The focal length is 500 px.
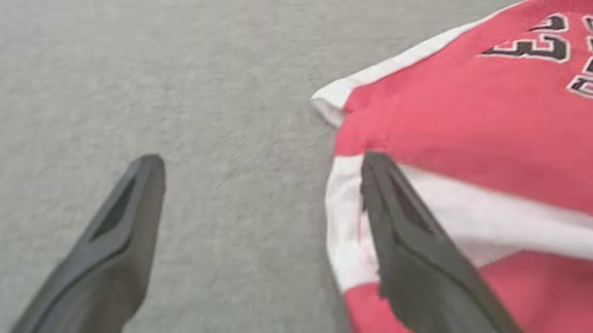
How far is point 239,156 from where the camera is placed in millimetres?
185

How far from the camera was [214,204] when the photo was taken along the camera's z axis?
170 millimetres

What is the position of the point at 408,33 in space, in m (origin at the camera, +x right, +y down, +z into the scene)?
(0.057, -0.068, 0.257)

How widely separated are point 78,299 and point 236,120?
5.33 inches

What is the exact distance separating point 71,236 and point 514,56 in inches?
6.49

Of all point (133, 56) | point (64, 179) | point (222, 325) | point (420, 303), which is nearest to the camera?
point (420, 303)

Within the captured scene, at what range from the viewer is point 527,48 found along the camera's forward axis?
18.6 cm

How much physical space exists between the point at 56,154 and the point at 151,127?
36mm

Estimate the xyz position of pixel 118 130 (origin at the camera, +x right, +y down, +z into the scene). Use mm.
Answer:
(-69, -14, 191)

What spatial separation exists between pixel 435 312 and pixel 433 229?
1.4 cm

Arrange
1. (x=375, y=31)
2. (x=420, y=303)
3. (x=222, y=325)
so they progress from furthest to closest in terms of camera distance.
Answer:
(x=375, y=31)
(x=222, y=325)
(x=420, y=303)

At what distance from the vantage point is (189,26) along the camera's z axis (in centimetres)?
25.2

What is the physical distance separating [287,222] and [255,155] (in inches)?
1.25

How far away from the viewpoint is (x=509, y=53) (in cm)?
18.5

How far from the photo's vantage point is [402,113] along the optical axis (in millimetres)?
172

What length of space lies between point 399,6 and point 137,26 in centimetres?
14.4

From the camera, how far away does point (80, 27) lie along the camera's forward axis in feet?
0.805

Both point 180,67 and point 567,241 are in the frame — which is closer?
point 567,241

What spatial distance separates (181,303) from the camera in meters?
0.145

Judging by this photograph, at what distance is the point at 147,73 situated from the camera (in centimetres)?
21.9

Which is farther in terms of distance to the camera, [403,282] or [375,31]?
[375,31]

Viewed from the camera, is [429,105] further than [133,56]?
No

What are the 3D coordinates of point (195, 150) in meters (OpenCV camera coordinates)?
(-0.038, -0.006, 0.186)
